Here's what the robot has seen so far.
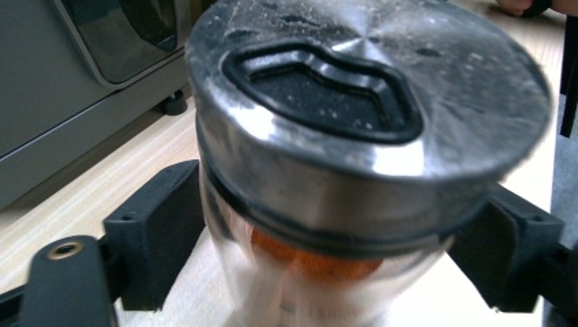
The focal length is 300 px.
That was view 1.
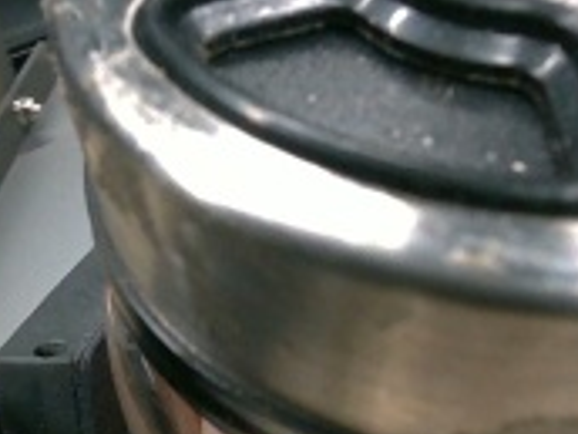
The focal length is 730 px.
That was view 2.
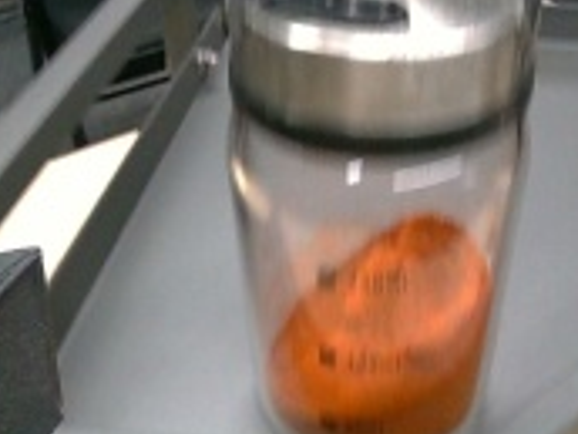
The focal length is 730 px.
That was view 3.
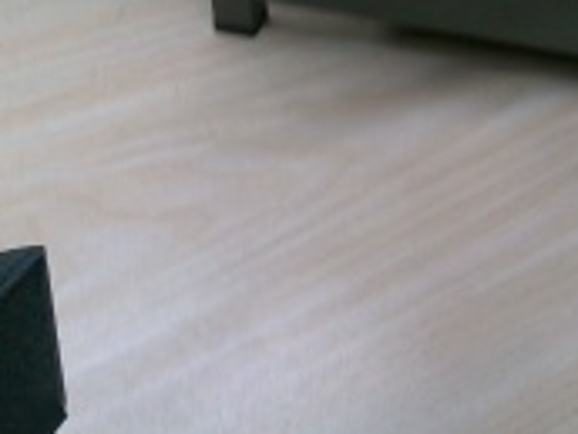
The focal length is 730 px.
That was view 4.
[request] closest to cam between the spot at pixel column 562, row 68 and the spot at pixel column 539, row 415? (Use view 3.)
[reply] The spot at pixel column 539, row 415.
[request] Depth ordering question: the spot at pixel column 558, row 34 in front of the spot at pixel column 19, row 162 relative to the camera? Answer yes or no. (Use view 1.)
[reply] No.
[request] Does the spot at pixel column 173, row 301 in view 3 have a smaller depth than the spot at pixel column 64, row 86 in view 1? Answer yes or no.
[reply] No.
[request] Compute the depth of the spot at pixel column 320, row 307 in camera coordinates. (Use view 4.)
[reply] 133 mm.
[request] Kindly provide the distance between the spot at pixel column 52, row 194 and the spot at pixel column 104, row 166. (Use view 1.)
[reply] 23 mm.
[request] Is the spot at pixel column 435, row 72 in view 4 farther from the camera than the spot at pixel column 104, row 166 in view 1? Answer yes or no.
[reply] Yes.
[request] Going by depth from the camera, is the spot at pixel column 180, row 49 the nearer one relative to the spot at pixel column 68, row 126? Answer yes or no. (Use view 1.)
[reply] No.
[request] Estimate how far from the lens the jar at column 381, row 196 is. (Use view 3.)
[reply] 132 mm.
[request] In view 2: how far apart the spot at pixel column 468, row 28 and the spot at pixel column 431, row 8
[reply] 3 mm.
